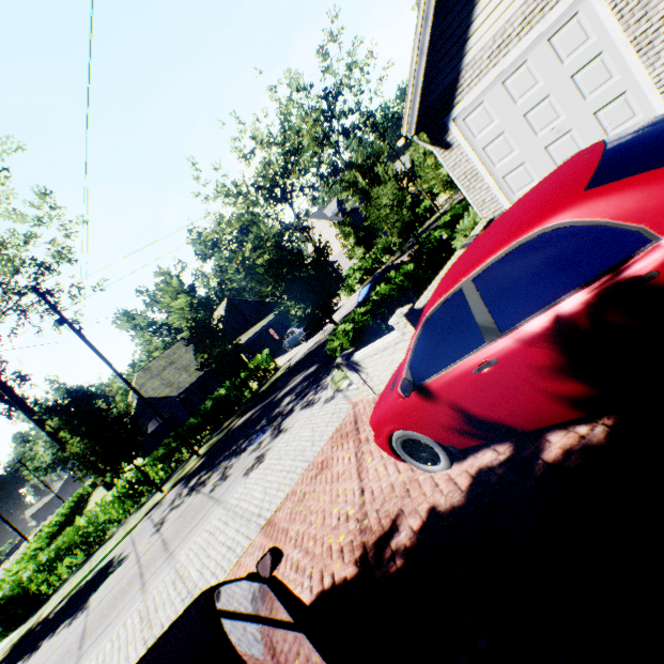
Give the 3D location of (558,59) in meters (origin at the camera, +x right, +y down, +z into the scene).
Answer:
(4.86, -5.84, 7.26)

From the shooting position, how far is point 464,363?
290cm

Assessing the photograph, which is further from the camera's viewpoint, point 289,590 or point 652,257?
point 289,590

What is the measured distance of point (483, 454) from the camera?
352cm

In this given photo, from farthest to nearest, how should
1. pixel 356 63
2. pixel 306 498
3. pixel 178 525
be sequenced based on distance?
pixel 356 63 > pixel 178 525 > pixel 306 498

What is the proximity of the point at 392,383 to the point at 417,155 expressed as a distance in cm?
2293

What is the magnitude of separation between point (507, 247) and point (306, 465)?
7.73 m

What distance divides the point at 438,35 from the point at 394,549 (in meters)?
10.6

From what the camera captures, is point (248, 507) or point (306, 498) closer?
point (306, 498)

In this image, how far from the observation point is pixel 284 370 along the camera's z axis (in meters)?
23.1

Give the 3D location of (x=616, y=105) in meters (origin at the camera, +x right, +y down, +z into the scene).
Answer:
(6.02, -4.80, 7.18)

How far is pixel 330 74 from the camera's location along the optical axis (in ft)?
108

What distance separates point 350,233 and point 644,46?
24713 millimetres

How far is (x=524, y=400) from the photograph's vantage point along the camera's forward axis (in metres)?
2.70

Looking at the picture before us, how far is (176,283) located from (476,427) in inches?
2804

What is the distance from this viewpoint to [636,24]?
20.9 feet

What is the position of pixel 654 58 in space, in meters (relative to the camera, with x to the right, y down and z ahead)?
(6.18, -5.24, 6.48)

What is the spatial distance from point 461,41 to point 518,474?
959 centimetres

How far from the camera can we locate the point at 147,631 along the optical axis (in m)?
7.34

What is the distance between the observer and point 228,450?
15935 millimetres

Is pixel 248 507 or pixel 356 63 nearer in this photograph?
pixel 248 507

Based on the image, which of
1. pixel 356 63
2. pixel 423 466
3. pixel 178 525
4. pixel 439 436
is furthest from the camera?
pixel 356 63

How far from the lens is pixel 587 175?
6.93ft
